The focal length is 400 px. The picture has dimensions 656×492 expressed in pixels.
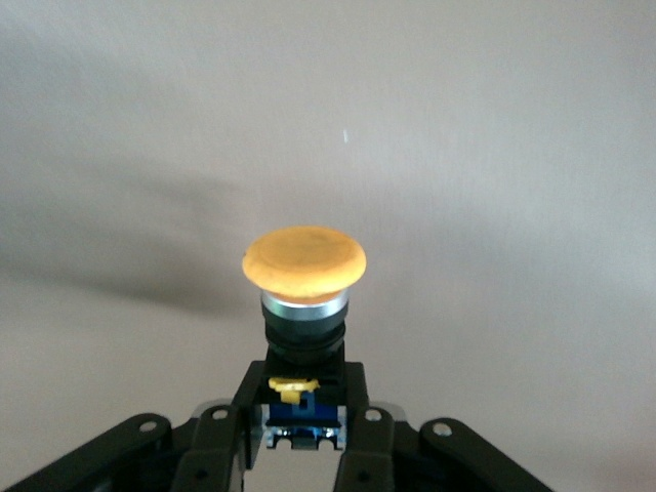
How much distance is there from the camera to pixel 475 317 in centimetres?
28.4

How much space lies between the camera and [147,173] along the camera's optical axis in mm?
215

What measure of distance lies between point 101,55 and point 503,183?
0.24 metres

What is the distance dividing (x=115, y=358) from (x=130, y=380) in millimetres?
18

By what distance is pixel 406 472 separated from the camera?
107 mm

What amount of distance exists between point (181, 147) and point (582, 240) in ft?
0.90

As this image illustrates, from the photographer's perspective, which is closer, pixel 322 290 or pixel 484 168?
pixel 322 290

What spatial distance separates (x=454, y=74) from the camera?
0.23 meters

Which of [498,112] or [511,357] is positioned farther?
[511,357]

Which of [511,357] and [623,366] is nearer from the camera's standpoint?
[511,357]

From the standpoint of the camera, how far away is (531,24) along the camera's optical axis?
0.23 meters

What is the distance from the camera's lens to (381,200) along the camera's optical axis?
0.25m

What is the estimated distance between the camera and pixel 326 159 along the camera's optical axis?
232 millimetres

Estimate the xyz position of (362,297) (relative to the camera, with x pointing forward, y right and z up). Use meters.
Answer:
(0.262, 0.020, -0.031)

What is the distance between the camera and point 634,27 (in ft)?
0.80

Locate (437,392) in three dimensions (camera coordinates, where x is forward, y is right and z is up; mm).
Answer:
(297, 80, -106)

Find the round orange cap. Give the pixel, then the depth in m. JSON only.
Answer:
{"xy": [304, 259], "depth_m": 0.120}

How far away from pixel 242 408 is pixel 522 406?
0.28 m
